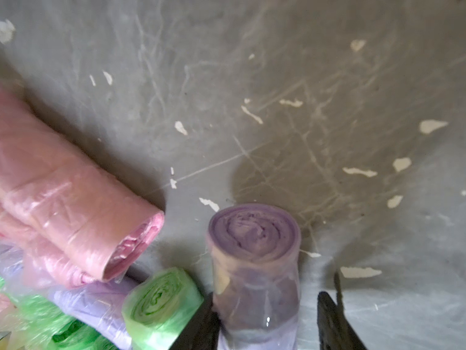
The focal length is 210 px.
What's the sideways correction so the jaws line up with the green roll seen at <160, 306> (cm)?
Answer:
5.5 to the left
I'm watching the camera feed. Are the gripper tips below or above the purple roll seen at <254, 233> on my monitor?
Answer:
below
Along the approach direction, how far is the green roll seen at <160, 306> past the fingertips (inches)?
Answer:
0.3
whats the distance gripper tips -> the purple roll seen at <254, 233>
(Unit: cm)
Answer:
3.8
